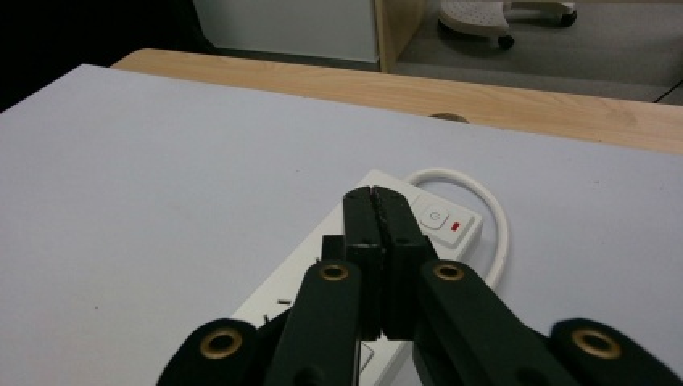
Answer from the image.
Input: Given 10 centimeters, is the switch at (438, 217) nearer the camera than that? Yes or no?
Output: No
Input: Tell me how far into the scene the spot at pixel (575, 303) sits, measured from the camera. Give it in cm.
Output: Around 19.5 centimeters
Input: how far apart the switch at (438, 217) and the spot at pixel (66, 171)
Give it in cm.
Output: Around 36.5 centimeters
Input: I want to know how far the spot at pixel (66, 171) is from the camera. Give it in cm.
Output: Around 35.0 centimeters
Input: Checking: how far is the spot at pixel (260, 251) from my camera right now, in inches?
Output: Around 9.8 inches
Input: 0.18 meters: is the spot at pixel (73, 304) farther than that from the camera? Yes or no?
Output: Yes
